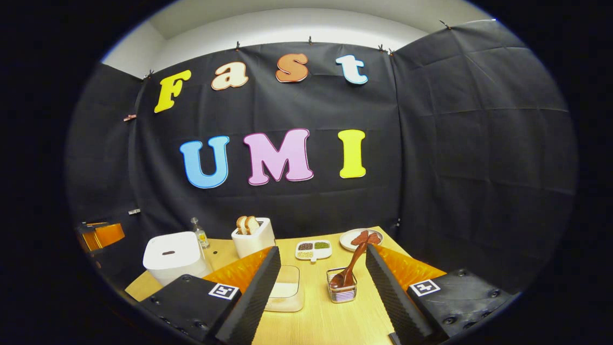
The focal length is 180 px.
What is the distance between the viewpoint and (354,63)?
95.1cm

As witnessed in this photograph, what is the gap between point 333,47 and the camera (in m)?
0.92

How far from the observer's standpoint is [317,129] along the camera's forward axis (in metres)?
0.93

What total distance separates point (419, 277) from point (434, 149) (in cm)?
97.9

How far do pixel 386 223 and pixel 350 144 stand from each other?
63.3cm

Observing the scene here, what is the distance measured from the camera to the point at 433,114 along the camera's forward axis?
2.464ft

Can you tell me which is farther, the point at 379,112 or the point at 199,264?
the point at 379,112

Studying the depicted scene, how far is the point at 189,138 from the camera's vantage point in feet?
2.65

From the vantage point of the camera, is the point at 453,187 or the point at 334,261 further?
the point at 453,187

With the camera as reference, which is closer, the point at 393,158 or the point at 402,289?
the point at 402,289

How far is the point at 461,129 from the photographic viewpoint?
58.9 centimetres

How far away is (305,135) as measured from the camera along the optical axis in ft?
3.02

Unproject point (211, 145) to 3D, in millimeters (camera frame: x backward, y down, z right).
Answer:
(-846, -168, -526)

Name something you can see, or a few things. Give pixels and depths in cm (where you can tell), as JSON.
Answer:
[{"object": "clear chopstick holder", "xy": [341, 292]}, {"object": "toaster", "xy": [253, 238], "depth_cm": 59.0}, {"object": "rice cooker", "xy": [174, 255]}, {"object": "table", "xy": [320, 324]}, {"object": "white divided dish", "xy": [313, 249], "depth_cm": 68.0}, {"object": "wooden spoon", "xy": [351, 267], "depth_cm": 39.1}]

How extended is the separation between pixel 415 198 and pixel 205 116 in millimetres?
1360

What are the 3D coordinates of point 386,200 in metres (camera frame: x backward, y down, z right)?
(-1.001, 0.207, 0.500)

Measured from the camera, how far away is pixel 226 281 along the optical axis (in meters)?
0.08

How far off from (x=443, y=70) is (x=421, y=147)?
0.58 m
